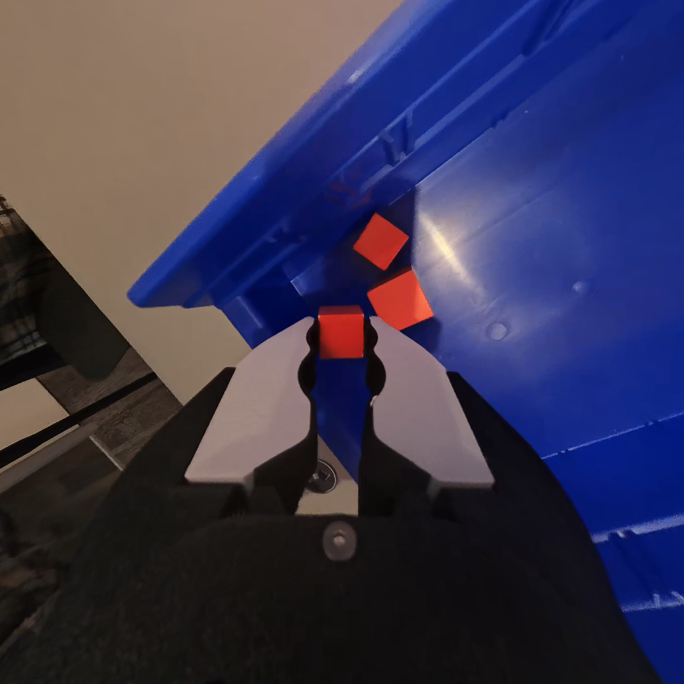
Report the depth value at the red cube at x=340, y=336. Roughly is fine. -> Roughly 128 mm
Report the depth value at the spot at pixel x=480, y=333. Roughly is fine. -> Roughly 166 mm
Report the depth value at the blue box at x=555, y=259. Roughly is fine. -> Roughly 146 mm
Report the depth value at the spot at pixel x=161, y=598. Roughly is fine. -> Roughly 42 mm
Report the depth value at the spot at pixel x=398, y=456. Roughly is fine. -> Roughly 67 mm
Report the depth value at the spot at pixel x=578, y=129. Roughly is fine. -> Roughly 127 mm
